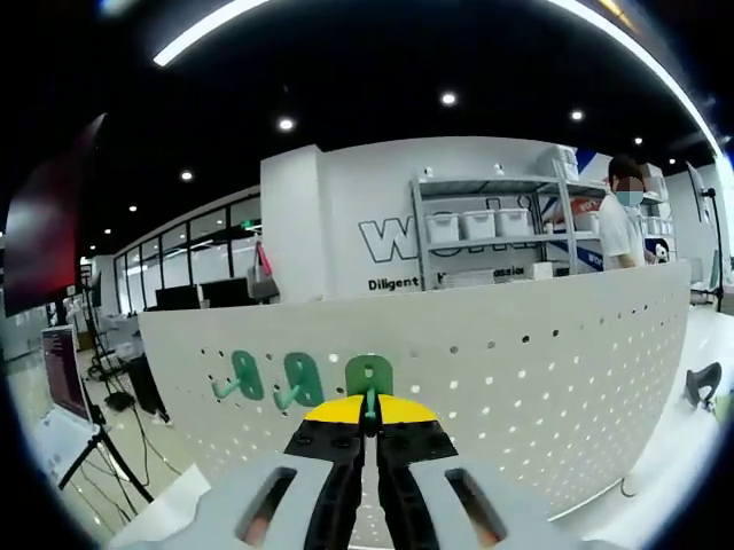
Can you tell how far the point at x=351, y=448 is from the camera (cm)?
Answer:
6.2
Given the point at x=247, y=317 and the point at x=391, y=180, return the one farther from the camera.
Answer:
point at x=391, y=180
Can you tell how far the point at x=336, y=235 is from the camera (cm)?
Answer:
264.3
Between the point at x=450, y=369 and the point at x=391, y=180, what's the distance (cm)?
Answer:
265.1
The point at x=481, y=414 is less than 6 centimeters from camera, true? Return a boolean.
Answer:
False
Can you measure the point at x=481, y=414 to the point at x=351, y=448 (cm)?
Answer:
12.5
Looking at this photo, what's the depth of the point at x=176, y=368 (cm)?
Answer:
18.7
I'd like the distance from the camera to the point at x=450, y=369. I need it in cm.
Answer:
14.4
